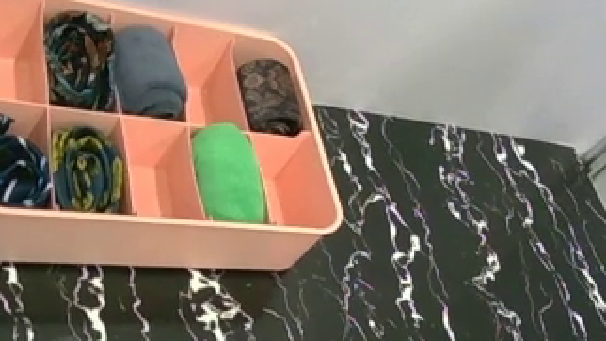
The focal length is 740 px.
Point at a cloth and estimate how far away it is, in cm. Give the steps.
Pixel: (147, 70)
Endpoints: (113, 72), (181, 72)
Apparent size = 181 - 113 = 68 px
Actual size ~ 5.8 cm
Distance = focal length * actual size / apparent size = 740 * 5.8 / 68 = 63.1 cm
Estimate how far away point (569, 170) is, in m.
1.017
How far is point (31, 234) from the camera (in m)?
0.537
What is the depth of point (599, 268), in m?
0.927
